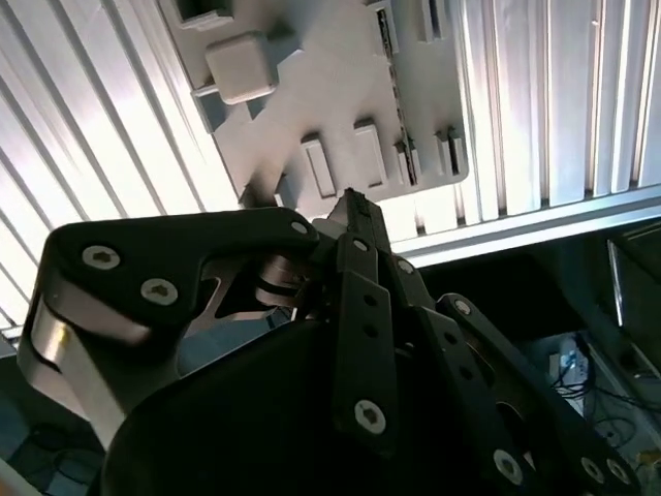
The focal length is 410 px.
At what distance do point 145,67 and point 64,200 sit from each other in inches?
6.30

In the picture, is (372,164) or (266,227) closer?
(266,227)

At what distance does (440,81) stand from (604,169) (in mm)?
179

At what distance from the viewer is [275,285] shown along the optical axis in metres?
0.12

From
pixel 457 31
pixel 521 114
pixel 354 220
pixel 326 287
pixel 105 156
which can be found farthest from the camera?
pixel 105 156

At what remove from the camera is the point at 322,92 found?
1.090ft

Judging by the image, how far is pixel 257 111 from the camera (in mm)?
327

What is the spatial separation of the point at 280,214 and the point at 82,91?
0.32 m

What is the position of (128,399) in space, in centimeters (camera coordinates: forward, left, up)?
(6.7, 3.3, -2.6)

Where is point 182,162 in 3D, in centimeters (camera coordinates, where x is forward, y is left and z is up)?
(37.2, 13.4, 7.5)

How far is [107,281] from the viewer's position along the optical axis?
2.85 inches

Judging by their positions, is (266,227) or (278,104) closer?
(266,227)

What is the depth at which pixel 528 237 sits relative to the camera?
40.5 centimetres

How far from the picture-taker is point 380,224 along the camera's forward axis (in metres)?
0.16

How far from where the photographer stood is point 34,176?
0.38 metres

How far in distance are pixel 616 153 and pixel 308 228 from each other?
36.3 cm

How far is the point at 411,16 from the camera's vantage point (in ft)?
0.99

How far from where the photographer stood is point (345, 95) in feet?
1.09

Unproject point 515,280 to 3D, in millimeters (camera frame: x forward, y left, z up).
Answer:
(1281, -586, -112)

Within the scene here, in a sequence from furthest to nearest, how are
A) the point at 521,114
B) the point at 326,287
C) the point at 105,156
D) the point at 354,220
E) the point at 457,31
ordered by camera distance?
the point at 105,156
the point at 521,114
the point at 457,31
the point at 354,220
the point at 326,287

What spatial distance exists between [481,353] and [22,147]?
42.5cm

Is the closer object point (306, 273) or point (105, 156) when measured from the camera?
point (306, 273)

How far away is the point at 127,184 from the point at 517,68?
14.05 inches
